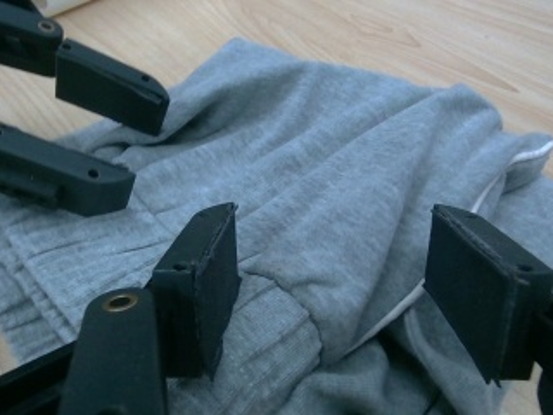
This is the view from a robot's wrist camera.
### I'd like the distance from the camera to point (x=239, y=51). Give it in m. Digits only.
0.210

### What is the depth value of point (x=491, y=64), in m? Digits only.
0.240

### distance camera point (x=432, y=249)
Give it in m. Digits only.
0.091

